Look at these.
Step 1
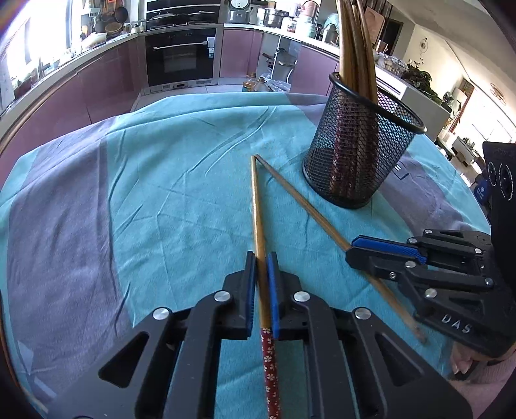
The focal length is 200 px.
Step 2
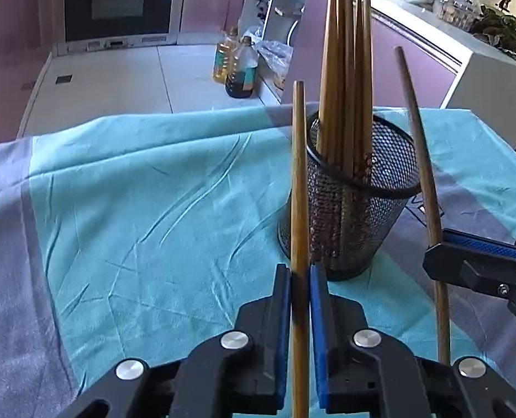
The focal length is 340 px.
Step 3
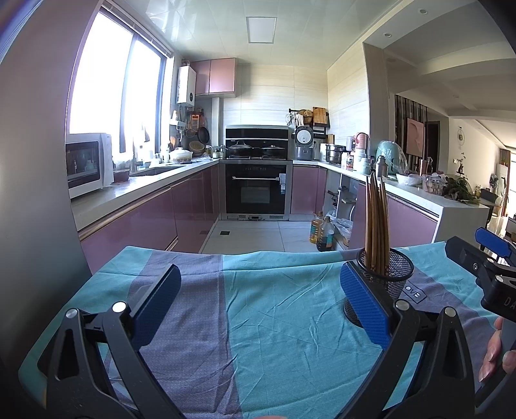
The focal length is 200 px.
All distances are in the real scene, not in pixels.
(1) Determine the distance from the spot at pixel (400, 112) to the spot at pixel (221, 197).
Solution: about 138.5 inches
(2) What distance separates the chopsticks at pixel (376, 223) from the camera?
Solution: about 10.3 inches
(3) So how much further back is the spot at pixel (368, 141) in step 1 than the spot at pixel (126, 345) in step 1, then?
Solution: about 2.9 inches
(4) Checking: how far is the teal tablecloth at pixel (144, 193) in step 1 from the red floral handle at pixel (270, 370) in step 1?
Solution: about 6.1 inches
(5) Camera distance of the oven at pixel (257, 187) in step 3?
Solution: about 97.1 inches
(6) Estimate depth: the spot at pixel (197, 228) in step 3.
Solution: about 63.2 inches
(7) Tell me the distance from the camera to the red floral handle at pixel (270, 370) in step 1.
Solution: about 3.3 inches
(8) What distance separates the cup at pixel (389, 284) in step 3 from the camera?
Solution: about 7.6 inches
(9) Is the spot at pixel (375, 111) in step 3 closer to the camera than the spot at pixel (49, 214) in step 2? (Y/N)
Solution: N
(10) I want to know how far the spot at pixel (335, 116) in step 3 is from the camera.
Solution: about 96.3 inches
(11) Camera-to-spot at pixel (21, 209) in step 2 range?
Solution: about 8.8 inches
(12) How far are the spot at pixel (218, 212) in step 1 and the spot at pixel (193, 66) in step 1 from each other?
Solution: about 90.6 inches
